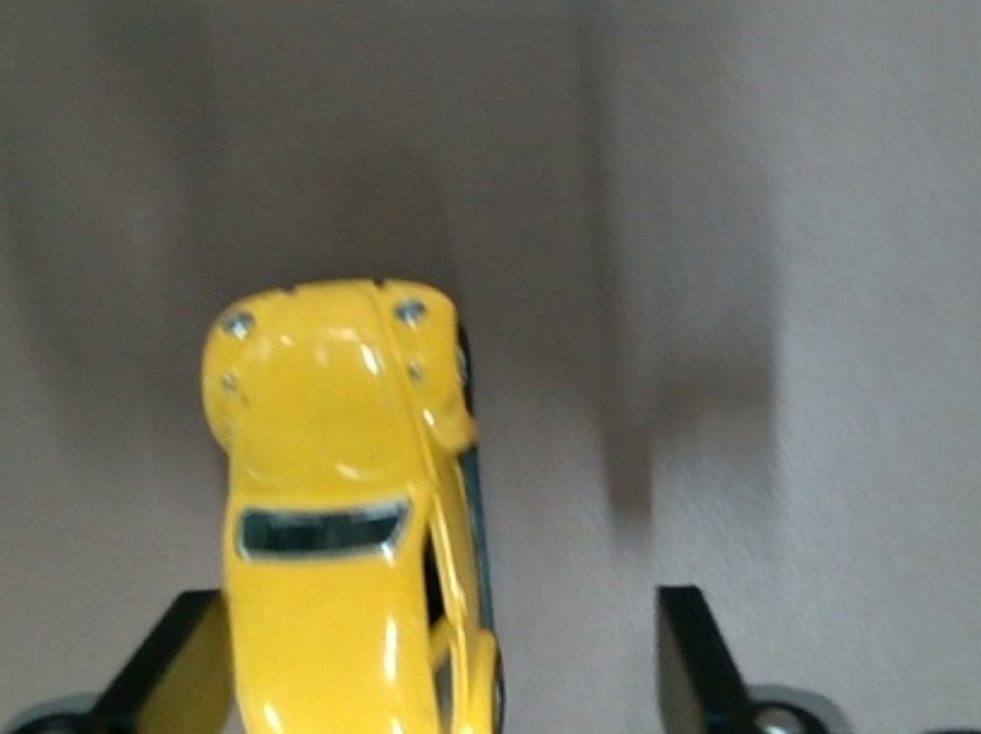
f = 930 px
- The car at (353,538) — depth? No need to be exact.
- 6 in
